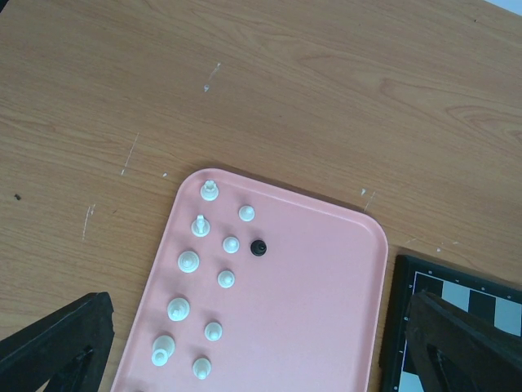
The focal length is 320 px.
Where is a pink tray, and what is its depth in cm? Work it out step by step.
Location: (298, 314)
Edge pixels: (150, 275), (373, 344)
Size in pixels = √((373 - 150)² + (344 - 275)²) = 233 px
True size ≈ 22.3 cm
Distance = focal length × true size / size in pixels = 320 × 22.3 / 233 = 30.6 cm
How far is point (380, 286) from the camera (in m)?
0.32
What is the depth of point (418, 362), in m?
0.09
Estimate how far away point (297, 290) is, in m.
0.31
